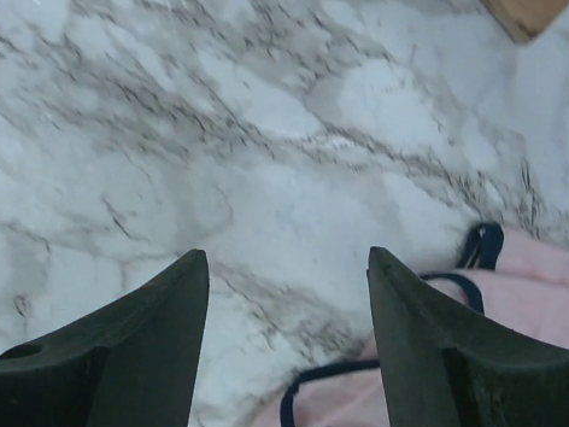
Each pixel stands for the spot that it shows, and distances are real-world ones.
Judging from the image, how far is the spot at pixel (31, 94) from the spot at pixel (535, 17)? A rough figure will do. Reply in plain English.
Somewhere around 27 centimetres.
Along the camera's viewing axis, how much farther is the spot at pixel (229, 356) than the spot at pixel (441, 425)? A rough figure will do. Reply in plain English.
22 centimetres, approximately.
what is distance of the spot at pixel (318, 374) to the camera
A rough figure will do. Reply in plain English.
I'd say 29 centimetres.
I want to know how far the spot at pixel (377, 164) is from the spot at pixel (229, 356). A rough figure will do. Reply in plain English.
14 centimetres or so.
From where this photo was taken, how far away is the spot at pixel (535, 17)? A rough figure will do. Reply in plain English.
About 25 centimetres from the camera.
